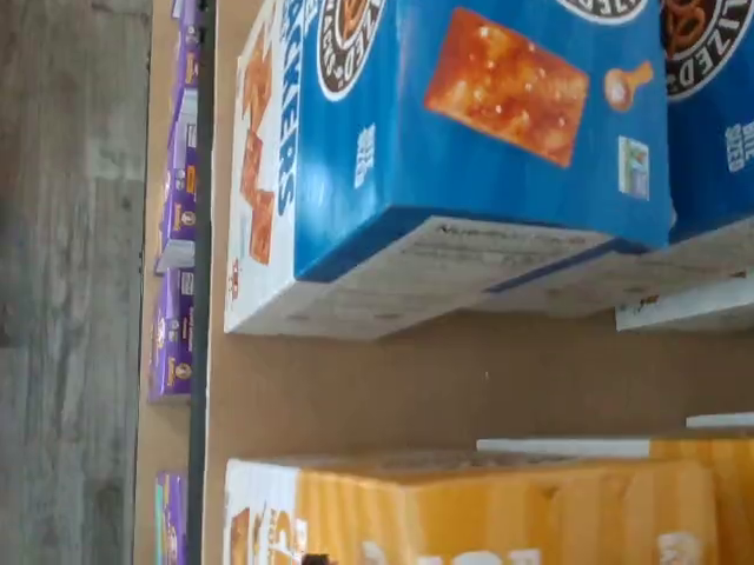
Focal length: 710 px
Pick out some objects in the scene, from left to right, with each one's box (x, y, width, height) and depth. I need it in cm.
purple box: [148, 270, 45, 131], 76.1 cm
purple box: [154, 472, 33, 93], 78.8 cm
blue cracker box: [156, 97, 42, 177], 79.1 cm
purple box: [172, 0, 28, 113], 83.3 cm
yellow cracker box: [223, 453, 496, 112], 12.6 cm
blue cracker box: [225, 0, 447, 339], 14.4 cm
blue cracker box: [479, 0, 275, 315], 22.3 cm

